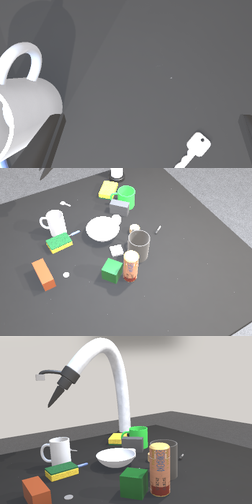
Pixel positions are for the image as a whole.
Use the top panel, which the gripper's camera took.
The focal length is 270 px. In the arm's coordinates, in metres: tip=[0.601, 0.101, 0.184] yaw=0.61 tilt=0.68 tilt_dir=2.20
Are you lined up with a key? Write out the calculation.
Key: pixel (192, 150)
Where the gripper would land if lowered vertically: (156, 84)
Offset right in the image ~ 0.039 m
Offset up in the image ~ -0.073 m
Image right, in the arm's axes = (cos(yaw), sin(yaw)) = (cos(0.61), sin(0.61)) = (0.820, 0.573)
Image up, in the arm's axes = (-sin(yaw), cos(yaw)) = (-0.573, 0.820)
Move = offset right * image right + offset up * image up = 0.039 * (0.820, 0.573) + (-0.073) * (-0.573, 0.820) = (0.074, -0.038) m
New position = tip + move = (0.601, 0.101) + (0.074, -0.038) = (0.675, 0.063) m
Distance to move = sqrt(0.074**2 + (-0.038)**2) = 0.083 m
Lined up (within 0.02 m)? 0.083 >= 0.02, so no
